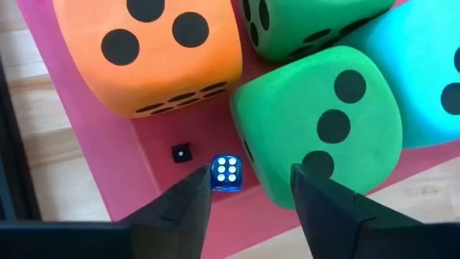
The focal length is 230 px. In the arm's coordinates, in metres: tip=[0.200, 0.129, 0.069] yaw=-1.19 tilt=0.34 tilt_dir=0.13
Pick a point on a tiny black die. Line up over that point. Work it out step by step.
Tiny black die: at (180, 153)
Spot straight below the gripper: (235, 152)
Gap right in the image ≈ -0.045 m
Gap up in the image ≈ 0.001 m
Image right, in the arm's axes = (cos(yaw), sin(yaw)) = (cos(-1.19), sin(-1.19)) = (0.372, -0.928)
Image up, in the arm's axes = (-sin(yaw), cos(yaw)) = (0.928, 0.372)
Move = gap right × image right + gap up × image up = -0.045 × (0.372, -0.928) + 0.001 × (0.928, 0.372) = (-0.016, 0.042) m
Goal = tip + move = (0.200, 0.129) + (-0.016, 0.042) = (0.184, 0.171) m
Distance to move = √((-0.016)² + 0.042²) = 0.045 m
Lined up before moving (within 0.02 m)? 0.045 ≥ 0.02, so no
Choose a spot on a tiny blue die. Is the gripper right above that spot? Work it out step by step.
Tiny blue die: at (226, 172)
Spot straight below the gripper: (235, 152)
Gap right in the image ≈ -0.013 m
Gap up in the image ≈ 0.000 m
Image right, in the arm's axes = (cos(yaw), sin(yaw)) = (cos(-1.19), sin(-1.19)) = (0.372, -0.928)
Image up, in the arm's axes = (-sin(yaw), cos(yaw)) = (0.928, 0.372)
Move = gap right × image right + gap up × image up = -0.013 × (0.372, -0.928) + 0.000 × (0.928, 0.372) = (-0.005, 0.012) m
Goal = tip + move = (0.200, 0.129) + (-0.005, 0.012) = (0.195, 0.141) m
Distance to move = √((-0.005)² + 0.012²) = 0.013 m
Lined up (within 0.02 m)? 0.013 < 0.02, so yes
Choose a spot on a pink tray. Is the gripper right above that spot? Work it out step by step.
Pink tray: at (147, 162)
Spot straight below the gripper: (235, 152)
Gap right in the image ≈ -0.072 m
Gap up in the image ≈ -0.007 m
Image right, in the arm's axes = (cos(yaw), sin(yaw)) = (cos(-1.19), sin(-1.19)) = (0.372, -0.928)
Image up, in the arm's axes = (-sin(yaw), cos(yaw)) = (0.928, 0.372)
Move = gap right × image right + gap up × image up = -0.072 × (0.372, -0.928) + (-0.007) × (0.928, 0.372) = (-0.033, 0.064) m
Goal = tip + move = (0.200, 0.129) + (-0.033, 0.064) = (0.167, 0.193) m
Distance to move = √((-0.033)² + 0.064²) = 0.072 m
Lined up (within 0.02 m)? 0.072 ≥ 0.02, so no
